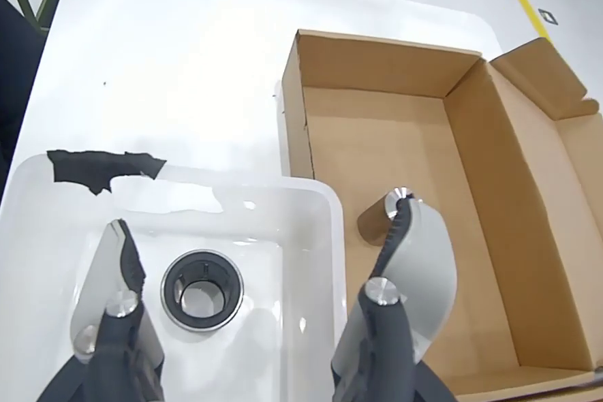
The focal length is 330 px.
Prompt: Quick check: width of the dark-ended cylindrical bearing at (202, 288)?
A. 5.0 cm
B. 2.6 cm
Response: A

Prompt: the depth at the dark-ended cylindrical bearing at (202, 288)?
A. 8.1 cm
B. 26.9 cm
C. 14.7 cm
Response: B

